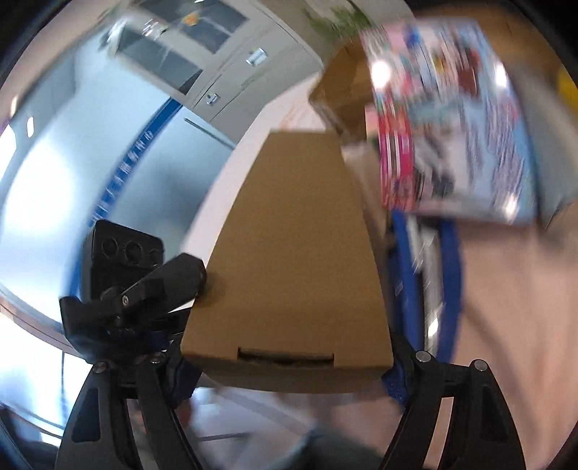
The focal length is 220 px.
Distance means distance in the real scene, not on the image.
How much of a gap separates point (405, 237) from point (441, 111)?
0.109m

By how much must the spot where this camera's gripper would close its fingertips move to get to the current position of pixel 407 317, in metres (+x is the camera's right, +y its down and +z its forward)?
(0.087, 0.015, 0.013)

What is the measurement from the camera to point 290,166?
16.9 cm

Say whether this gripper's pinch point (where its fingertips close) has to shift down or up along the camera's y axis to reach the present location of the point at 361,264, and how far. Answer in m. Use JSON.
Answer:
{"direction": "up", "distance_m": 0.029}

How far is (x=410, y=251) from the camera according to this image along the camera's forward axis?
157 mm

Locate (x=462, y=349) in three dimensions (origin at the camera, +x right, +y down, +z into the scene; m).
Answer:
(0.126, 0.073, 0.112)

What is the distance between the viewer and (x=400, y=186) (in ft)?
0.536

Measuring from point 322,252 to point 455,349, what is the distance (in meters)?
0.128

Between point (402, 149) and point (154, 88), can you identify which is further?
point (154, 88)

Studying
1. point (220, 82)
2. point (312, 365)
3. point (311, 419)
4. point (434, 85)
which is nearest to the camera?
point (312, 365)

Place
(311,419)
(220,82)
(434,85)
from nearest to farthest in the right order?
(434,85) → (311,419) → (220,82)

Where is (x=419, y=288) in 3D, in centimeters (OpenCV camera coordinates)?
(10.0, 3.0, 14.6)

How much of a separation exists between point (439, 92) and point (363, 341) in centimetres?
18.0

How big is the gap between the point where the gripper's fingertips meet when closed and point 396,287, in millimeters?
93

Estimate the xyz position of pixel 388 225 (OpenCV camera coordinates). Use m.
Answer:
(0.094, -0.022, 0.194)

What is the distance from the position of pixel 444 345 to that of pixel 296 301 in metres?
0.126

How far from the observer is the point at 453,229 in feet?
0.472

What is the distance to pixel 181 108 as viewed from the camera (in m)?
1.225

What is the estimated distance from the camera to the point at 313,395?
178 mm

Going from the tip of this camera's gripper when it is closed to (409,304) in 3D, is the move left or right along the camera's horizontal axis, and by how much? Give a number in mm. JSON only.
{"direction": "right", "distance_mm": 90}

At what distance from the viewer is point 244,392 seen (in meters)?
0.231

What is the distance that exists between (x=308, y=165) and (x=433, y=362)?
16.0 cm

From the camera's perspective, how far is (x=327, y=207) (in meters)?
0.132

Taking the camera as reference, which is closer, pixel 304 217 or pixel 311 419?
pixel 304 217

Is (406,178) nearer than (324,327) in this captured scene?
No

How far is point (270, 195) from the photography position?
139 millimetres

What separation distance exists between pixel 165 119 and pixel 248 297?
167.2cm
